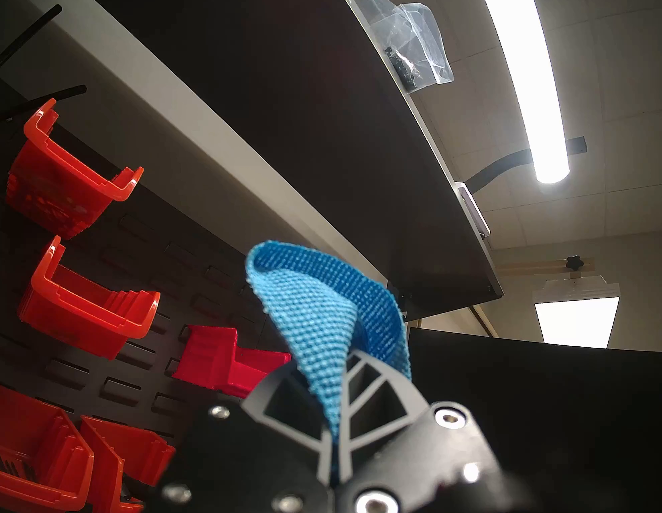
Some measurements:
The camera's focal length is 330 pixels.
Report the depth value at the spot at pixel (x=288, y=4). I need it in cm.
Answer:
35.1 cm
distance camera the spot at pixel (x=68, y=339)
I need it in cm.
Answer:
24.1 cm
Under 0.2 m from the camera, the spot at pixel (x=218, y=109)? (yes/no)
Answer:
no
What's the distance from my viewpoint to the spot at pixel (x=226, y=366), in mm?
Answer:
374 mm
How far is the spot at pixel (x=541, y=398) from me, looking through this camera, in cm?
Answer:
59.8 cm
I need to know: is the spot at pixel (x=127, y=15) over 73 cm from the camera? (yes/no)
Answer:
no
